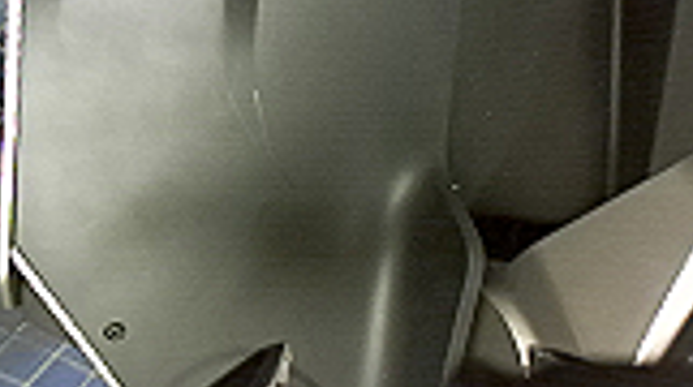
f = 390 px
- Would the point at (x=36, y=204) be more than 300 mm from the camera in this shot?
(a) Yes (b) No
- b
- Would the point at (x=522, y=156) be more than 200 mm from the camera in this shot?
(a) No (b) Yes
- b
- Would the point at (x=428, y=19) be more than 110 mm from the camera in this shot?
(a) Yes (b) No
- a
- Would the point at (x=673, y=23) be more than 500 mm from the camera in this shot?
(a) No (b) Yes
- a
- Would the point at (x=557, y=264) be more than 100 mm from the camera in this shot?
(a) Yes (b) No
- a
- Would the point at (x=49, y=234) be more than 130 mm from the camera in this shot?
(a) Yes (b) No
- a
